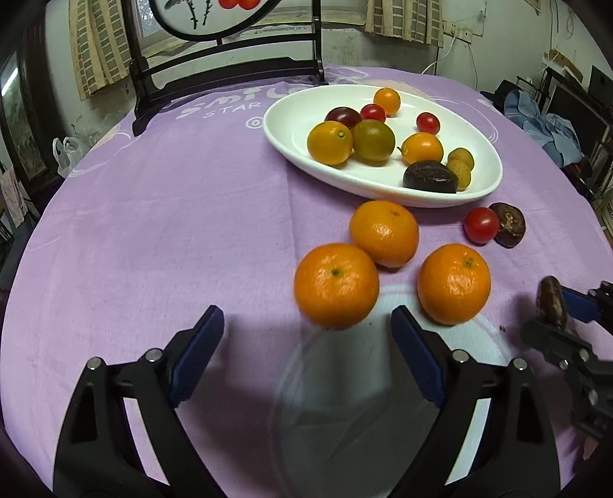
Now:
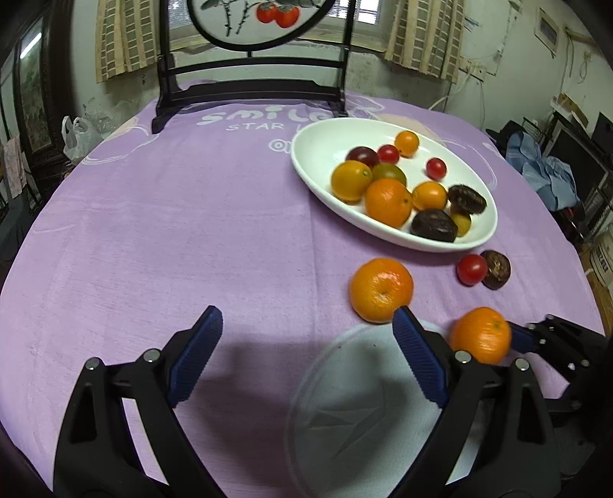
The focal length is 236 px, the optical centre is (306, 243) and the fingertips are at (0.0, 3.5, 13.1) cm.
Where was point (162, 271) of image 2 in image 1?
[137, 264]
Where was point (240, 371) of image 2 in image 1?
[227, 363]
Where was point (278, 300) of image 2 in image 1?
[254, 280]
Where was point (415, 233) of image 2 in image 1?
[407, 185]
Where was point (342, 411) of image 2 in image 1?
[334, 406]
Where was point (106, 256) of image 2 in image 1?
[89, 258]
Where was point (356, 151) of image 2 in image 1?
[334, 112]
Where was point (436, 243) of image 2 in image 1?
[433, 194]
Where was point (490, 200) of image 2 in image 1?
[492, 150]
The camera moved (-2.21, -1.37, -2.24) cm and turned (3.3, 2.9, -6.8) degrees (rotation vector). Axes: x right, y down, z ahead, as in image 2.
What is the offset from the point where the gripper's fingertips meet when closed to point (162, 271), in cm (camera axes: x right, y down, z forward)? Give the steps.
Same point in image 1: (137, 264)
Lens distortion: too large to triangulate
Depth ≈ 16.1 cm
Right of the camera ≈ -11.4 cm
Down from the camera ≈ 2.2 cm
Offset = (right, down, depth) - fingertips = (-11.4, 2.2, 16.1) - (0.0, 3.5, 13.1) = (-11.4, -1.3, 3.0) cm
Would closing now pinch that exact spot? no
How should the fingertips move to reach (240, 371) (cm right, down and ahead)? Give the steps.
Same point in image 1: (227, 363)
Lens distortion: too large to triangulate
Depth ≈ 12.5 cm
Right of the camera ≈ -4.0 cm
Down from the camera ≈ 7.8 cm
Offset = (right, down, depth) - fingertips = (-4.0, 7.8, 12.5) - (0.0, 3.5, 13.1) = (-4.0, 4.3, -0.6) cm
Would closing now pinch that exact spot? no
